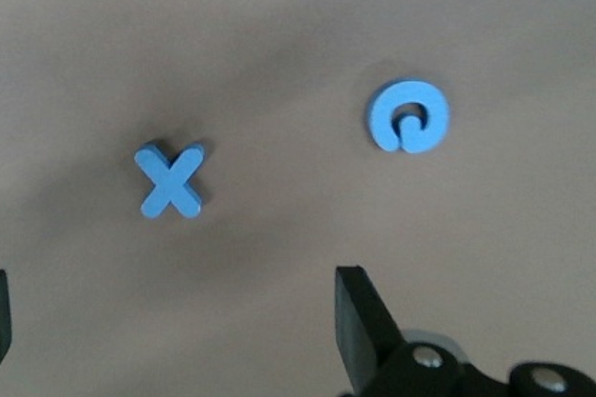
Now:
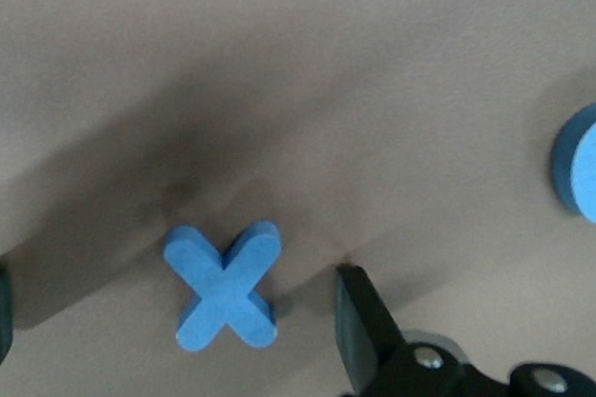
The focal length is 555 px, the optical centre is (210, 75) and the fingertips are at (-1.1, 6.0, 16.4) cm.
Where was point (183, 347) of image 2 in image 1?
[145, 215]
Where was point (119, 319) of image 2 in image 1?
[106, 196]
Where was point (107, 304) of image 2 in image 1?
[101, 188]
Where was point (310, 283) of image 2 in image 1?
[222, 181]
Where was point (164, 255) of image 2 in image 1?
[134, 158]
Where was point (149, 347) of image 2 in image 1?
[124, 216]
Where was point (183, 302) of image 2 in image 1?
[146, 189]
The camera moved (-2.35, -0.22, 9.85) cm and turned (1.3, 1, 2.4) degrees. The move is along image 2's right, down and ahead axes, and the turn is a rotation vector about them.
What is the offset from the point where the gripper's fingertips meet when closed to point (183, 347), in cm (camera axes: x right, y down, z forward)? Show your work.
Same point in image 1: (145, 215)
Lens distortion: small
Corrected for the turn = (145, 215) rotated by (-1.3, -1, -2.4) degrees = (141, 232)
Shift in y = 232 - 347 = -115 px
Pixels from centre = 232 - 75 = 157 px
Depth = (focal length * move down - pixels from centre * move ahead) / shift = (555 * (-0.22) - 157 * 9.85) / (-115) = (-122.1 - 1546.45) / (-115) = -1668.55 / (-115) = 14.5 cm
Right of the camera = (x - centre x) * depth / focal length = (183 - 210) * 14.5 / 555 = -0.7 cm
Down from the camera = (y - centre y) * depth / focal length = (347 - 75) * 14.5 / 555 = 7.1 cm
From the fingertips = (right, down, depth) - fingertips = (-0.7, 7.1, 14.5) - (-1.1, 6.0, 16.4) = (0.4, 1.1, -1.9) cm
Is that point where the fingertips would close? yes
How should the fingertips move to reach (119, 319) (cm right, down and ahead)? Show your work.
Same point in image 1: (106, 196)
Lens distortion: small
Corrected for the turn = (106, 196) rotated by (-1.3, -1, -2.4) degrees = (101, 214)
Shift in y = 214 - 319 = -105 px
Pixels from centre = 214 - 75 = 139 px
Depth = (focal length * move down - pixels from centre * move ahead) / shift = (555 * (-0.22) - 139 * 9.85) / (-105) = (-122.1 - 1369.15) / (-105) = -1491.25 / (-105) = 14.2 cm
Right of the camera = (x - centre x) * depth / focal length = (119 - 210) * 14.2 / 555 = -2.3 cm
Down from the camera = (y - centre y) * depth / focal length = (319 - 75) * 14.2 / 555 = 6.2 cm
From the fingertips = (right, down, depth) - fingertips = (-2.3, 6.2, 14.2) - (-1.1, 6.0, 16.4) = (-1.2, 0.2, -2.2) cm
Is that point where the fingertips would close? yes
